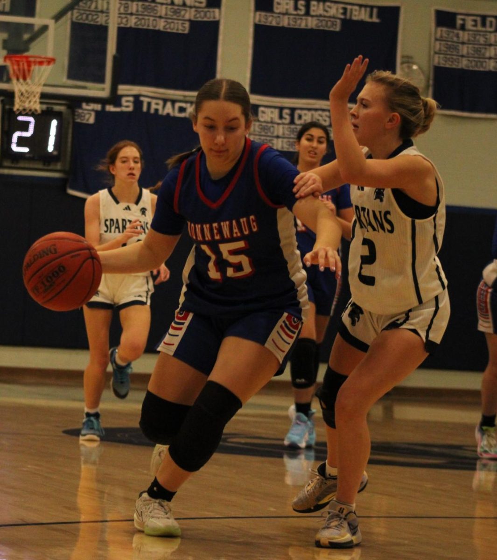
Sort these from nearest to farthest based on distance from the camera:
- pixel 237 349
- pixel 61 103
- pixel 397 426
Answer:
pixel 237 349
pixel 397 426
pixel 61 103

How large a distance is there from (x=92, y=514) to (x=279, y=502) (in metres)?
1.21

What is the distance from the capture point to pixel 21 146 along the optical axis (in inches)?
735

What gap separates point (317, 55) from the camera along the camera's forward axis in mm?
20228

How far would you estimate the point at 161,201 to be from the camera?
710 cm

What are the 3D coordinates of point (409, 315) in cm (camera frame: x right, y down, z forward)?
(56, 12, 677)

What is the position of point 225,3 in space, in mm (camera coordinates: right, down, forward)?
(-236, -2852, 19990)

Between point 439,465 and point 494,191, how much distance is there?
1052cm

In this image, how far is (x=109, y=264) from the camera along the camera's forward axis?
23.6 ft

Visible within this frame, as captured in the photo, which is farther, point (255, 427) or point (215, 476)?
point (255, 427)

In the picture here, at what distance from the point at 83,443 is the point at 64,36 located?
23.0 feet

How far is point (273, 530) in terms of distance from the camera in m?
6.97

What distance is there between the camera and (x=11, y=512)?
22.9 feet

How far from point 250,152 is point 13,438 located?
4.80m

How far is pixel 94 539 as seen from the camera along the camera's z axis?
248 inches

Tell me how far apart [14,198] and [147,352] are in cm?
214

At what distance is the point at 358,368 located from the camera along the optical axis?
21.9 feet

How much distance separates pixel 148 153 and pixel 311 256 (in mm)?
13945

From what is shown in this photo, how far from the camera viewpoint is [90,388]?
37.5ft

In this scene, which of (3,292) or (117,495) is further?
(3,292)

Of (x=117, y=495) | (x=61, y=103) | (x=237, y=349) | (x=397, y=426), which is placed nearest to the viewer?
(x=237, y=349)

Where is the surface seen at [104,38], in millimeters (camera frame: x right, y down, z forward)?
(-1310, -2206, 17670)

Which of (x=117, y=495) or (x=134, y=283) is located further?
(x=134, y=283)
